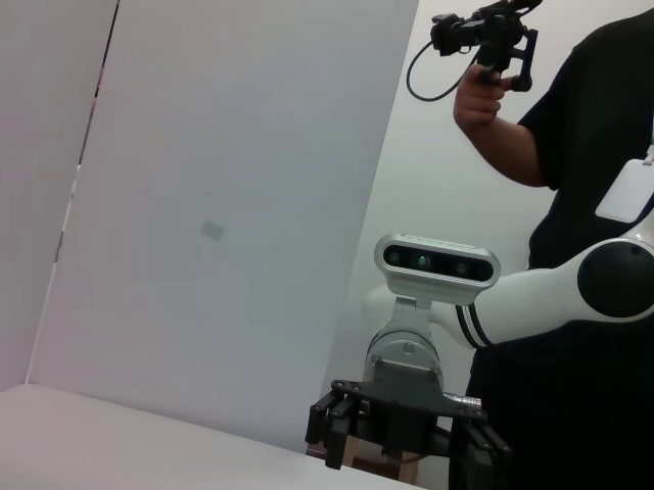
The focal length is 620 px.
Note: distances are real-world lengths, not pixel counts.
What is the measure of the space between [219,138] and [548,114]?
50.6 cm

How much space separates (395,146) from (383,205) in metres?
0.176

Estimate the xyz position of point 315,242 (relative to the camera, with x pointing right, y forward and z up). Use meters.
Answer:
(-0.007, 0.864, 0.008)

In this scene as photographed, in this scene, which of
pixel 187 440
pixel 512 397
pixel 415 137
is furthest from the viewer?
pixel 415 137

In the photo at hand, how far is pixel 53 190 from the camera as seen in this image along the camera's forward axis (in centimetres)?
81.2

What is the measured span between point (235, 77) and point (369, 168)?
225mm

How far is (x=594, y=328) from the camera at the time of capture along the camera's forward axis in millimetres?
822

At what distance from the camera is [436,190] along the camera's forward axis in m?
1.813

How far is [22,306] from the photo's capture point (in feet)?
2.667

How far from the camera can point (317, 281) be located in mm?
865

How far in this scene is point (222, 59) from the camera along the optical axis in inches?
34.04

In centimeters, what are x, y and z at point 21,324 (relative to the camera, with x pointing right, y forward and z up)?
(-39.0, 82.2, -10.0)

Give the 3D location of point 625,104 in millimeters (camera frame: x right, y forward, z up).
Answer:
(403, 830, 190)

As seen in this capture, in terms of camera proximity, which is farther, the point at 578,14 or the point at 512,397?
the point at 578,14

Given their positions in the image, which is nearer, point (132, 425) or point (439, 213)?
point (132, 425)

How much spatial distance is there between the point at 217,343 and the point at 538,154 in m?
0.576

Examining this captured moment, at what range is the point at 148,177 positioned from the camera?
0.867 meters

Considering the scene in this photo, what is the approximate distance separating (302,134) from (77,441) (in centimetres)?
47.8

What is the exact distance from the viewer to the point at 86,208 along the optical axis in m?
0.869

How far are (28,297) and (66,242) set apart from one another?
0.305 ft

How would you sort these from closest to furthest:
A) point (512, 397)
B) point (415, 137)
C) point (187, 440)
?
point (187, 440)
point (512, 397)
point (415, 137)

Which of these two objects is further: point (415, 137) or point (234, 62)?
point (415, 137)

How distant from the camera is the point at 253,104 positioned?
2.834 feet
